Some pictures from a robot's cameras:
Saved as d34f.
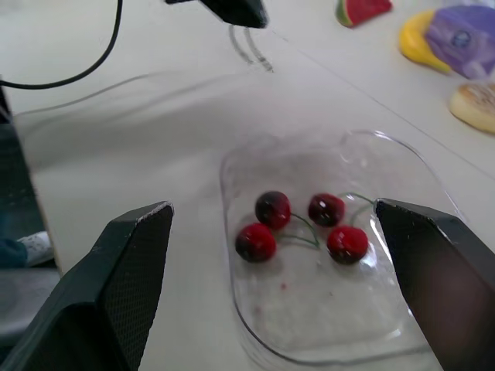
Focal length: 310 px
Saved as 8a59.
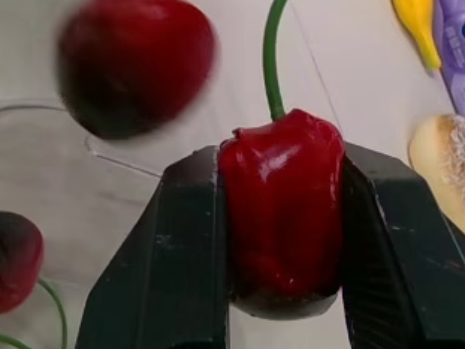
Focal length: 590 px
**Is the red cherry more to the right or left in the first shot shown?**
right

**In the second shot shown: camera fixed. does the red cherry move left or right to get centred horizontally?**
right

